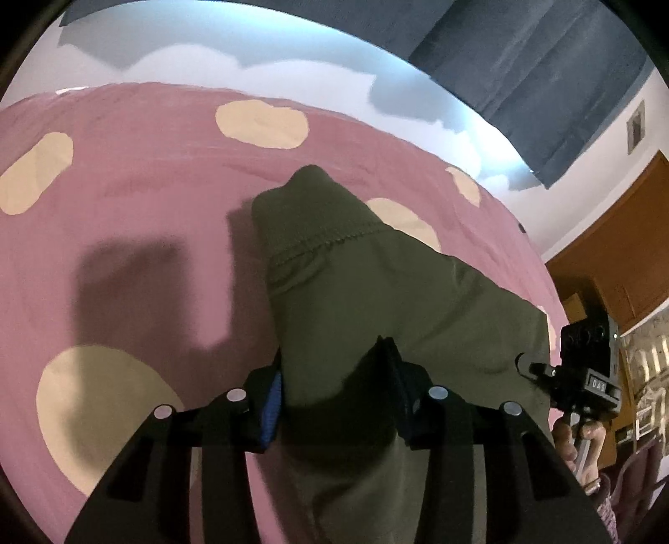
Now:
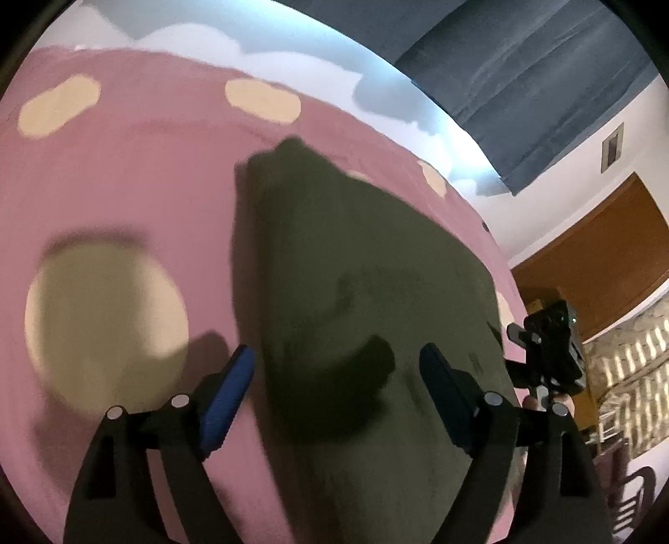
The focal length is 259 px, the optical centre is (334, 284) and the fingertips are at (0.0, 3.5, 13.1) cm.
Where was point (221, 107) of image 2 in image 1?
[213, 142]
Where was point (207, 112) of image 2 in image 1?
[196, 151]
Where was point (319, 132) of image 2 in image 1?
[330, 153]
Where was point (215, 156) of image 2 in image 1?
[210, 205]
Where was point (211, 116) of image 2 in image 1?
[202, 155]
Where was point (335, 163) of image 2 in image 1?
[353, 191]
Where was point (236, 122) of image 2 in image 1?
[231, 158]
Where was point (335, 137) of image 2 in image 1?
[350, 156]
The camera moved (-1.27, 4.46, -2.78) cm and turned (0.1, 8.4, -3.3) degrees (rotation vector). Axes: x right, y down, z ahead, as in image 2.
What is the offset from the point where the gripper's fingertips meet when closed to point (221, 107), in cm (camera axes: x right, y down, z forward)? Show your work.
Match in image 1: (213, 142)
Lens distortion: too large to triangulate
Estimated depth ~ 19.0 cm
Right of the camera ~ -11.0 cm
Down from the camera ~ -17.2 cm
Offset = (right, down, depth) - fingertips = (-11.0, -17.2, 19.0) - (0.0, 3.5, 13.1) = (-11.0, -20.7, 5.9) cm
Between the fingers? no
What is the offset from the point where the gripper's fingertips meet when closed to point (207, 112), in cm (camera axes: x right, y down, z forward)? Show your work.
Match in image 1: (196, 151)
Lens distortion: too large to triangulate
Estimated depth ~ 17.6 cm
Right of the camera ~ -11.6 cm
Down from the camera ~ -15.8 cm
Offset = (right, down, depth) - fingertips = (-11.6, -15.8, 17.6) - (0.0, 3.5, 13.1) = (-11.6, -19.3, 4.5) cm
Between the fingers? no
